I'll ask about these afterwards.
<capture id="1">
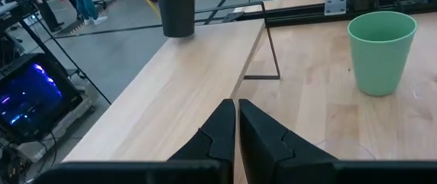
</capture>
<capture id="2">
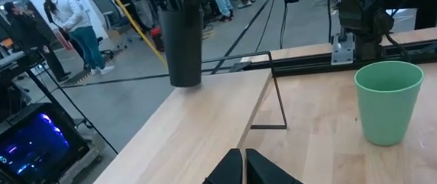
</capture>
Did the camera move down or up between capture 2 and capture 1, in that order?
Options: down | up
down
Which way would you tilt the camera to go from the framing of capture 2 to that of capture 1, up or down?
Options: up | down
down
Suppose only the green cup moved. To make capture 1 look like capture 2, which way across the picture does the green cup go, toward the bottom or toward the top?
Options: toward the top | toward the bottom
toward the bottom
